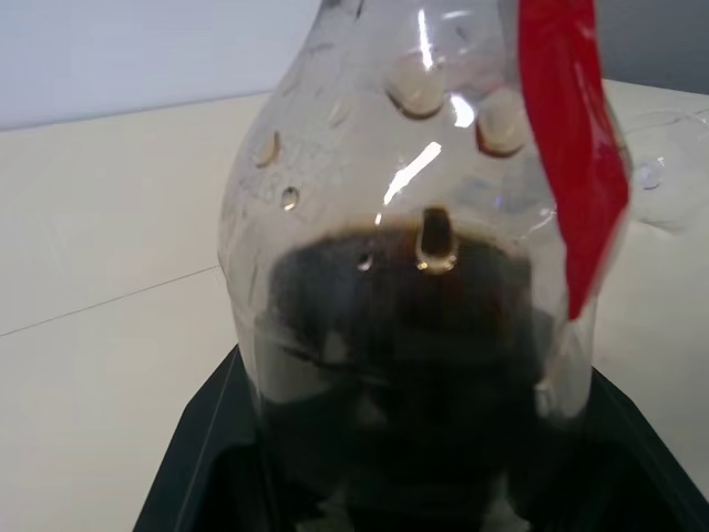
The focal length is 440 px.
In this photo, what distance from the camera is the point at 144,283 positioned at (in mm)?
224

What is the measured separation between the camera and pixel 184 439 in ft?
0.213

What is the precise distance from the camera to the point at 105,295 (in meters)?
0.217

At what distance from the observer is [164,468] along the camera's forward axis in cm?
6.1

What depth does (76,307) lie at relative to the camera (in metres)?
0.209

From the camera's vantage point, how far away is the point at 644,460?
0.064m

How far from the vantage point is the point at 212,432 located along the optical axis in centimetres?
6.4

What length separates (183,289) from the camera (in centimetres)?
21.8
